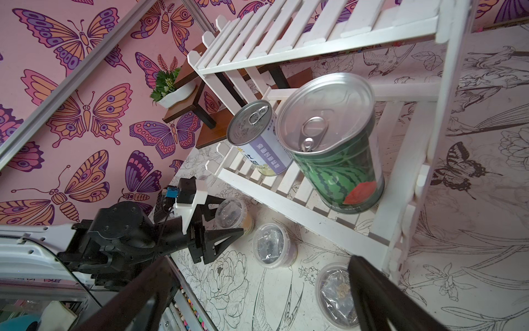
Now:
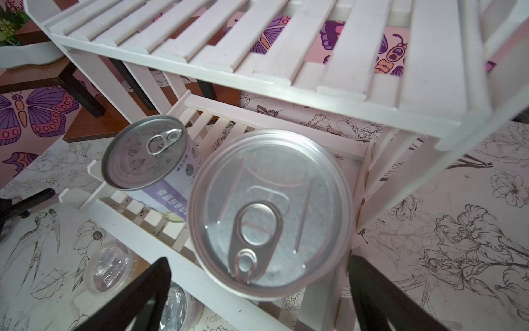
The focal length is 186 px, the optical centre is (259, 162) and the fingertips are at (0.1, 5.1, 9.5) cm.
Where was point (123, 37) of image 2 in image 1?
[232, 56]
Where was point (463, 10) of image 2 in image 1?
out of view
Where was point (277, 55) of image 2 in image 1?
[318, 26]
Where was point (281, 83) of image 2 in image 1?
[320, 42]
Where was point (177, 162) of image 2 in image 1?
[267, 124]
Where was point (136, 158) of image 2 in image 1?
[243, 128]
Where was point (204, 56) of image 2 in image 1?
[275, 47]
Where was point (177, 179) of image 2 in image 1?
[268, 136]
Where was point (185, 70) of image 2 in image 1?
[267, 59]
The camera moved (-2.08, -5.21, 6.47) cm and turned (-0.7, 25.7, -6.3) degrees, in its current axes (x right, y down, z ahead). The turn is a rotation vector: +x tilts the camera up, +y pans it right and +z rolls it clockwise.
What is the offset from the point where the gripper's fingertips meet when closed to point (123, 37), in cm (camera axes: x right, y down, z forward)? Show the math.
Same point in image 1: (232, 56)
Lens distortion: small, but non-square pixels can throw off triangulation
Depth by eye ≈ 12.8 cm
Right of the camera ≈ -9.4 cm
Down from the camera ≈ -8.0 cm
From the fingertips = (right, down, depth) − fingertips = (-9.4, -8.0, 12.8) − (0.1, 5.1, 9.5) = (-9.5, -13.1, 3.3) cm
Between the fingers? no
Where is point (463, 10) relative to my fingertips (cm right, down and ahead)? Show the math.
Same point in image 1: out of view, so can't triangulate
Depth by eye ≈ 9.3 cm
Right of the camera ≈ 10.2 cm
Down from the camera ≈ -7.0 cm
From the fingertips = (right, down, depth) − fingertips = (10.2, -7.0, 9.3) − (0.1, 5.1, 9.5) = (10.1, -12.1, -0.2) cm
Between the fingers? no
